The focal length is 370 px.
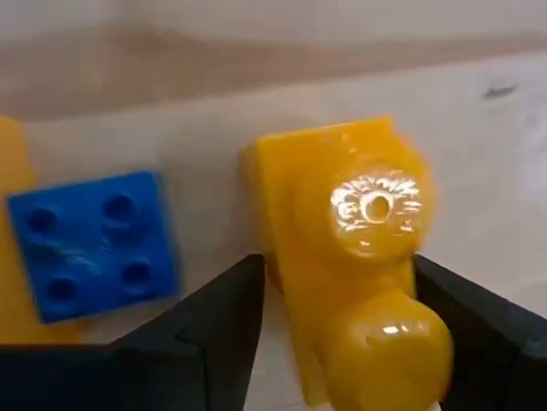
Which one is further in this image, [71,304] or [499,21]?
[499,21]

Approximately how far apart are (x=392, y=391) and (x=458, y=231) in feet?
0.262

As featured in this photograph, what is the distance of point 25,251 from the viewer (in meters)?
0.084

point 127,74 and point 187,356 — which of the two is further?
point 127,74

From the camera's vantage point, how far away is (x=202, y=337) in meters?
0.061

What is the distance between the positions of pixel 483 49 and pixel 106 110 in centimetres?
12.2

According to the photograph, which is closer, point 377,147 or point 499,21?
point 377,147

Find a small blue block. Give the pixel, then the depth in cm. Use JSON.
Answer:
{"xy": [91, 247], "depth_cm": 8.9}

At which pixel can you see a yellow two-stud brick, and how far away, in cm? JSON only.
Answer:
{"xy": [335, 251], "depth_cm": 7.2}

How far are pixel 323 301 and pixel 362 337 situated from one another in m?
0.013

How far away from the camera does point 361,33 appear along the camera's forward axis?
114mm

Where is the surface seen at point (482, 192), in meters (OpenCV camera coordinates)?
(0.075, -0.005, 0.127)

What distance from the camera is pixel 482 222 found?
12.8 cm

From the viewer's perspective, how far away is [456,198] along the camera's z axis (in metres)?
0.126

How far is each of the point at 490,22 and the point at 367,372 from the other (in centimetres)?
12.3

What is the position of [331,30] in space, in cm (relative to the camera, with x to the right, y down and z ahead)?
(1.8, -5.4, 11.3)

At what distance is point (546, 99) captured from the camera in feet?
0.418

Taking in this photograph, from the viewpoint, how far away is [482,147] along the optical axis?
0.125m

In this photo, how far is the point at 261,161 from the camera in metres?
0.083
